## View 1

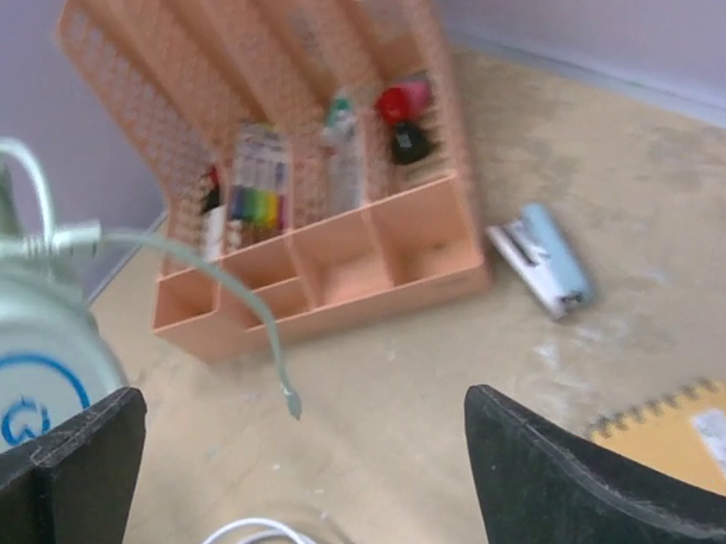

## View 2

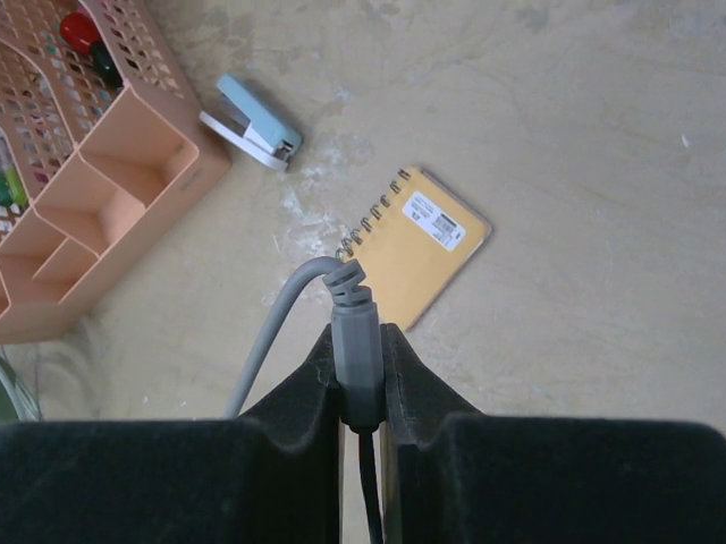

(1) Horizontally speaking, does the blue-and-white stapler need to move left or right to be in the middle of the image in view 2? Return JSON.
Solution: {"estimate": "right"}
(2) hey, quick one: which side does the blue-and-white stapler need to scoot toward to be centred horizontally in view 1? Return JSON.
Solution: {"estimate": "left"}
